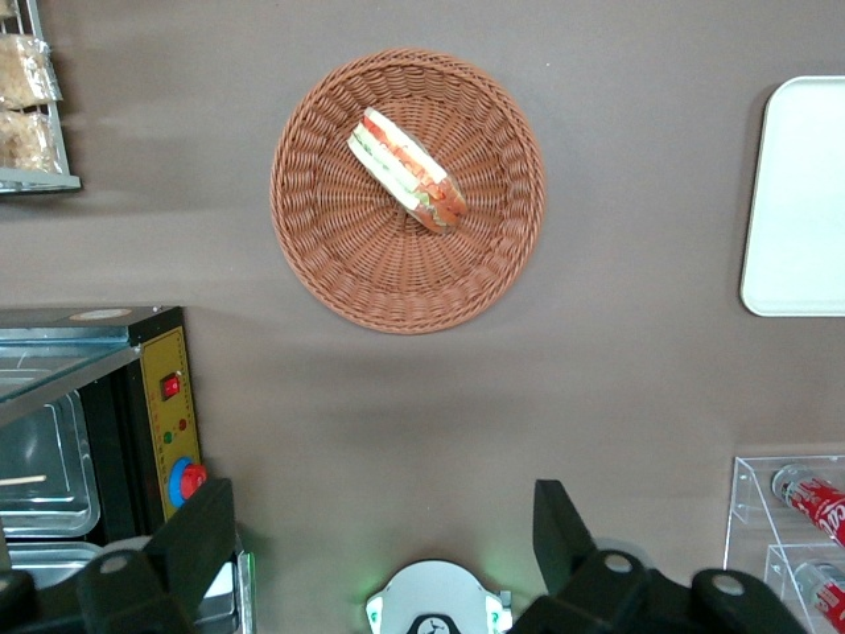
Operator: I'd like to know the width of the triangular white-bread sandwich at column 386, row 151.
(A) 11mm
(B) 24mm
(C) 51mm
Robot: C
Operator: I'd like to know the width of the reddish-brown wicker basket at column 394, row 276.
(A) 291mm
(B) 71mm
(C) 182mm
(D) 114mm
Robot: A
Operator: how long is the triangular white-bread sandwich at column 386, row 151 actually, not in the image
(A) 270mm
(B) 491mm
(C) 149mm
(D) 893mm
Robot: C
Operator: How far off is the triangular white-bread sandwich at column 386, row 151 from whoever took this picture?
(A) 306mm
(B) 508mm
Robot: B
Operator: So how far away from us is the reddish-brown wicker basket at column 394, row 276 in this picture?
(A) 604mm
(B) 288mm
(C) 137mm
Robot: A
